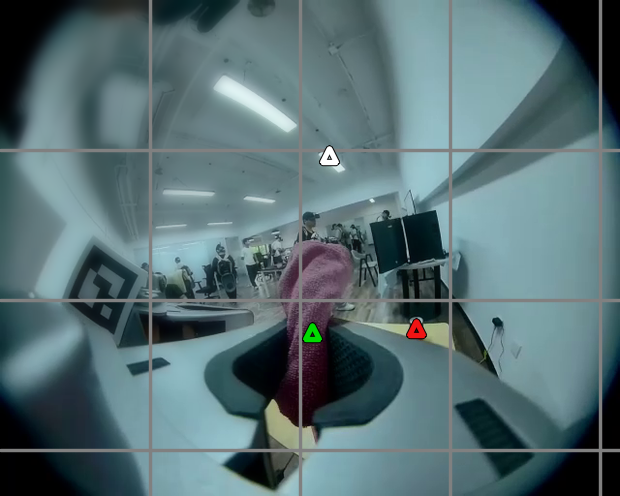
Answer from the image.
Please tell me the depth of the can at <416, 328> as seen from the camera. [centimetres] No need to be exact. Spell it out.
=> Forty-two centimetres.
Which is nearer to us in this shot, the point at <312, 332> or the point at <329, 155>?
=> The point at <312, 332>.
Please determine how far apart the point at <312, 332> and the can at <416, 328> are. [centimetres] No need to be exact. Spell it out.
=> Fifty-seven centimetres.
